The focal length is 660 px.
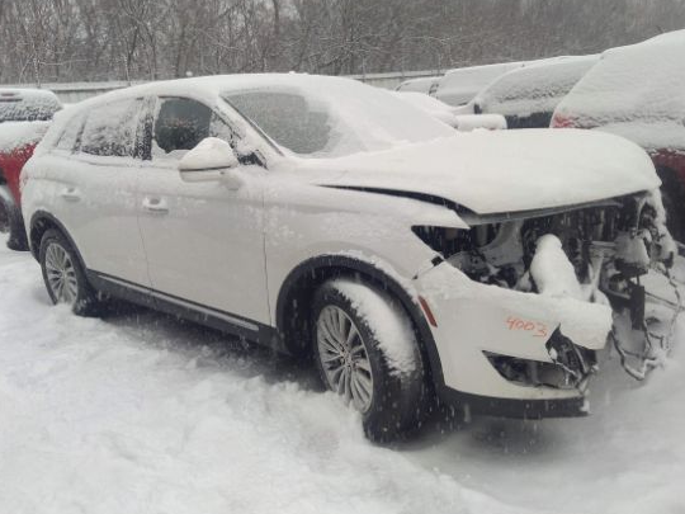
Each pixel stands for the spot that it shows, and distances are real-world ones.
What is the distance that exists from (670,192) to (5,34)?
61.4ft

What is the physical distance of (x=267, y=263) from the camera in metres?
3.35

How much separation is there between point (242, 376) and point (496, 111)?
227 inches

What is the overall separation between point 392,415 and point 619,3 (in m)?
37.0

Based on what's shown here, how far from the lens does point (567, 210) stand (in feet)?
9.30

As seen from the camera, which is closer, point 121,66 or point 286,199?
point 286,199

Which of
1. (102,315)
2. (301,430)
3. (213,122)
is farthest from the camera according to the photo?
(102,315)

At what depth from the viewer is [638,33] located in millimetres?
33388

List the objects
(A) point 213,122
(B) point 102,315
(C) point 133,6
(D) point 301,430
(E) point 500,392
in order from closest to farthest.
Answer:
(E) point 500,392 < (D) point 301,430 < (A) point 213,122 < (B) point 102,315 < (C) point 133,6

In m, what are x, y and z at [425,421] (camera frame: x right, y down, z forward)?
(0.39, 0.78, 3.12)

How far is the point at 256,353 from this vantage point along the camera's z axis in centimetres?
415

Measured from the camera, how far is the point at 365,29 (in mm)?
23014

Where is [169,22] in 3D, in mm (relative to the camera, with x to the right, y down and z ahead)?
(-5244, -7106, 19767)

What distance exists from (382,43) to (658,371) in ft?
71.3

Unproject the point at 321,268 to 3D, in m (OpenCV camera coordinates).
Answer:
(-0.10, 0.06, 3.17)

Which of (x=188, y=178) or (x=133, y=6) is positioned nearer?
(x=188, y=178)

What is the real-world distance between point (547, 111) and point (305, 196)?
5759 millimetres

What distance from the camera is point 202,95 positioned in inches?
151

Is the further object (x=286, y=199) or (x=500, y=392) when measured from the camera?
(x=286, y=199)

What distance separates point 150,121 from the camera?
4192 mm

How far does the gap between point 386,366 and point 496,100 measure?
20.9 ft

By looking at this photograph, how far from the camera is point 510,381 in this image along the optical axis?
8.64 feet

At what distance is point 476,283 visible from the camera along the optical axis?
2.63 metres
